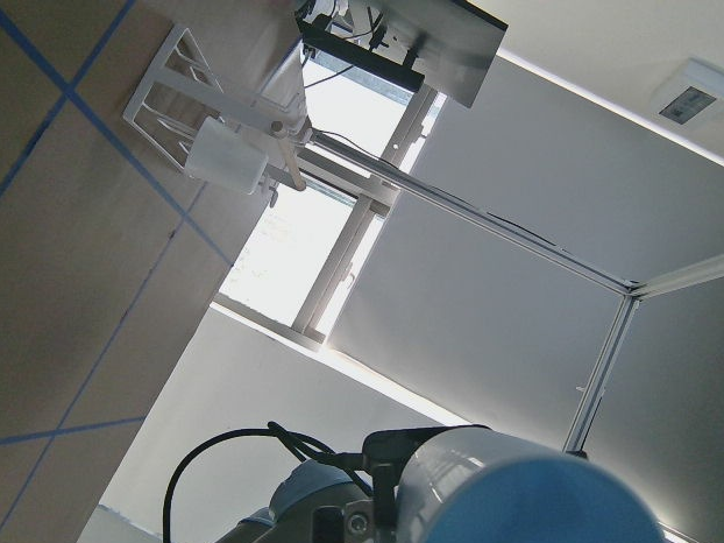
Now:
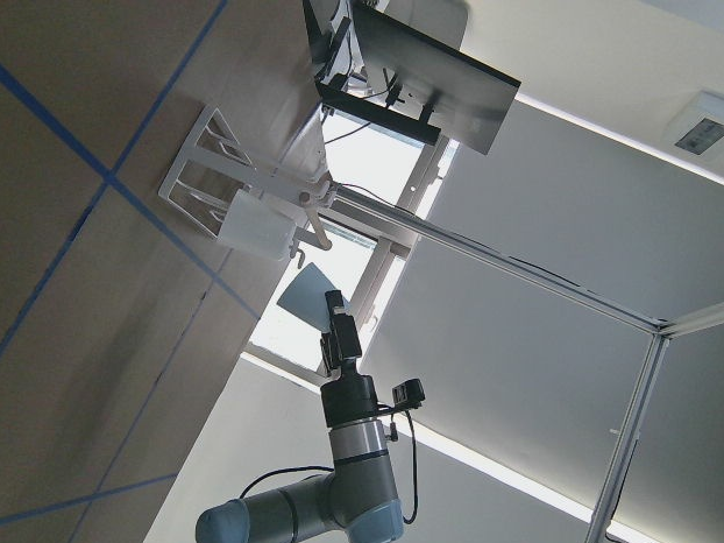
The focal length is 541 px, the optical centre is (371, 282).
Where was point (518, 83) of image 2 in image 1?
[504, 26]
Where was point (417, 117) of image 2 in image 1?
[400, 61]
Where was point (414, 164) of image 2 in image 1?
[398, 122]
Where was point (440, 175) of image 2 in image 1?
[424, 134]
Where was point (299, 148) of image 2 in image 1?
[277, 84]
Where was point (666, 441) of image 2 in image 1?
[630, 404]
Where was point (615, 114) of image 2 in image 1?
[602, 79]
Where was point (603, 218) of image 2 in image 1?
[584, 184]
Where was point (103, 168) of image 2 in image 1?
[61, 80]
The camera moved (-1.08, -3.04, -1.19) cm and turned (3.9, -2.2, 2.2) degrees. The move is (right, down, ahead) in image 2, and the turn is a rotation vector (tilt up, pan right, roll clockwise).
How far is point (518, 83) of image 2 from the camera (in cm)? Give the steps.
Same point in image 1: (504, 26)
Lens distortion: small
Corrected for the turn = (504, 26) rotated by (-3.9, 2.2, -2.2) degrees = (513, 62)
Disparity in y = 62 - 83 = -21 px
Pixels from centre = 62 - 282 = -220 px
Depth = (focal length * move down - pixels from centre * move ahead) / disparity = (541 * (-3.04) - (-220) * (-1.19)) / (-21) = (-1644.64 - 261.8) / (-21) = -1906.44 / (-21) = 90.8 cm
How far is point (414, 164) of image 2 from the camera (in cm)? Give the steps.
Same point in image 1: (398, 122)
Lens distortion: small
Corrected for the turn = (398, 122) rotated by (-3.9, 2.2, -2.2) degrees = (413, 160)
Disparity in y = 160 - 164 = -4 px, too small to triangulate
Depth by eye: about 295.8 cm
